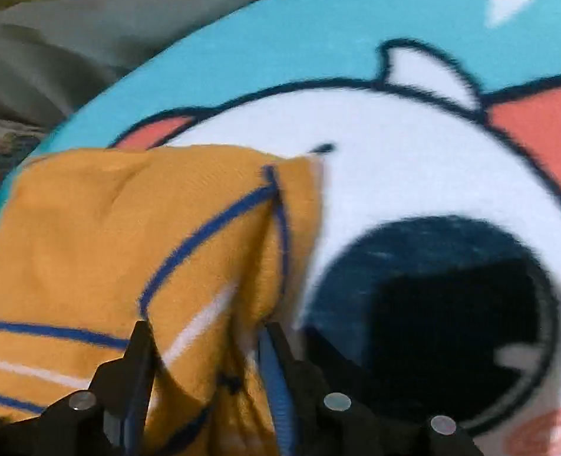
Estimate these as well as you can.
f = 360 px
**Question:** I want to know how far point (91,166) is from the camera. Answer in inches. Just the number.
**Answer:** 7

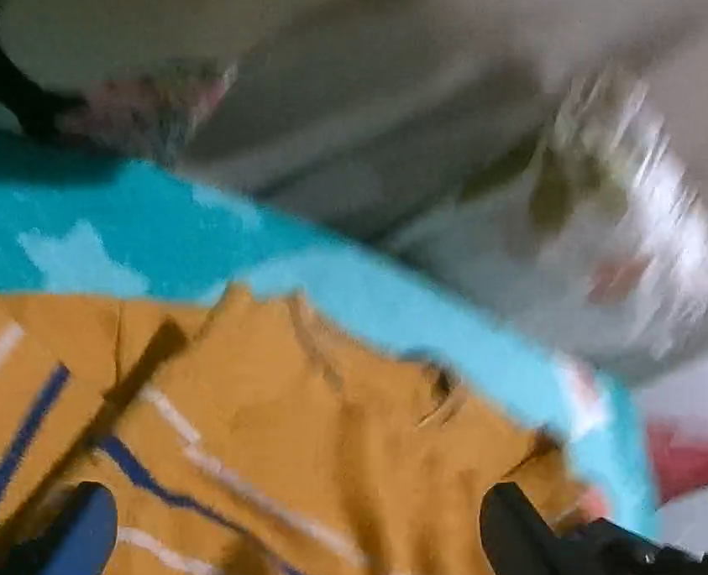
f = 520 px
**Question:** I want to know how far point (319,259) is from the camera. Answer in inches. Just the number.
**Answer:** 12

